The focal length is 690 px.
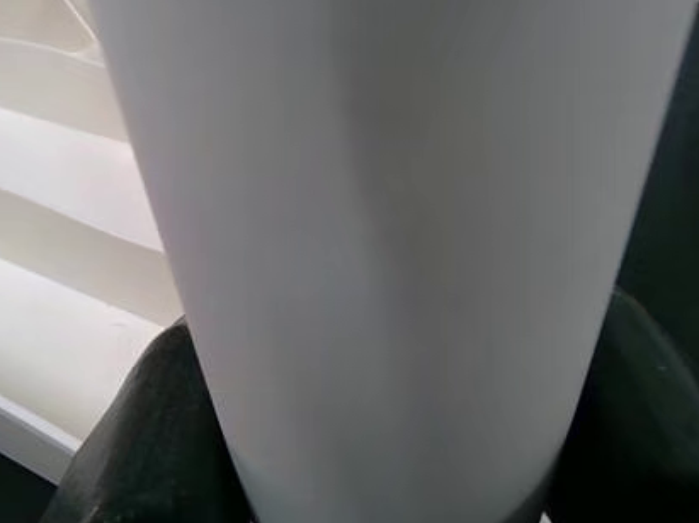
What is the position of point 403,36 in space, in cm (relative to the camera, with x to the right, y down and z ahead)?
(0.4, -1.5, 4.7)

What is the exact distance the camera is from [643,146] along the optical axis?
6.0 cm

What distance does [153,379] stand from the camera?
0.065m

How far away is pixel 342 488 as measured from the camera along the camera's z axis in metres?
0.058

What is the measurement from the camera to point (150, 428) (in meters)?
0.060

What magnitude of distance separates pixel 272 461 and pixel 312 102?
0.031 m

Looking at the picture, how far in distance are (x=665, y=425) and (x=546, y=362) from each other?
1.3cm

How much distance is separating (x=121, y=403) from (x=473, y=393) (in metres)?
0.033

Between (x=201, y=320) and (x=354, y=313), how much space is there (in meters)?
0.013

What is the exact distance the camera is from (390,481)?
0.057 metres

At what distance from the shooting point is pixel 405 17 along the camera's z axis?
0.046m

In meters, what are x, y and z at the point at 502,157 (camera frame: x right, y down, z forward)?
(0.012, -0.008, 0.053)

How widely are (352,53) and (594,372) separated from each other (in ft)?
0.121

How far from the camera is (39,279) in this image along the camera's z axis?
0.209 meters

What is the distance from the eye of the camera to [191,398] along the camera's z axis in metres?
0.062

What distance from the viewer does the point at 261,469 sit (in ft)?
0.202

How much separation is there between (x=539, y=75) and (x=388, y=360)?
0.024m

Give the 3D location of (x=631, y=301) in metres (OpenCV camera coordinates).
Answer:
(0.029, 0.004, 0.072)
